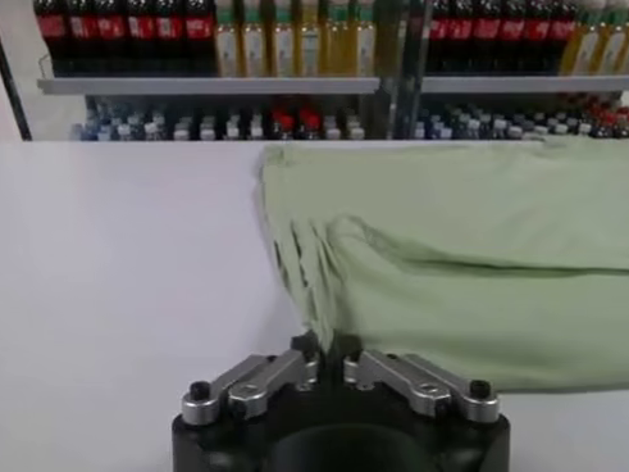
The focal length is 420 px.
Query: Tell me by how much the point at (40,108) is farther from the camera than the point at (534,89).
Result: approx. 11.6 inches
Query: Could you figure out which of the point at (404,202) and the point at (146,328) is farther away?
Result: the point at (404,202)
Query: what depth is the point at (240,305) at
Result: approx. 10.3 inches
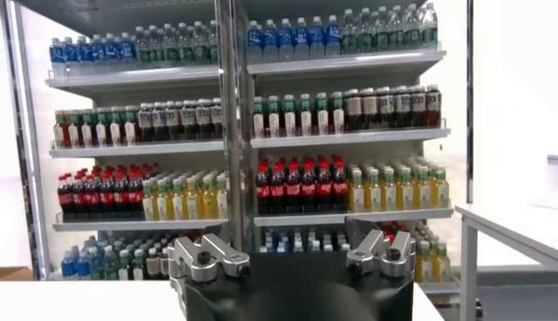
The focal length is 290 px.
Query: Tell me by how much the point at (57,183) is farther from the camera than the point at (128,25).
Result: approx. 17.5 inches
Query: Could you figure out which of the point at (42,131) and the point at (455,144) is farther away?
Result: the point at (42,131)
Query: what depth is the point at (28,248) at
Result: approx. 80.7 inches
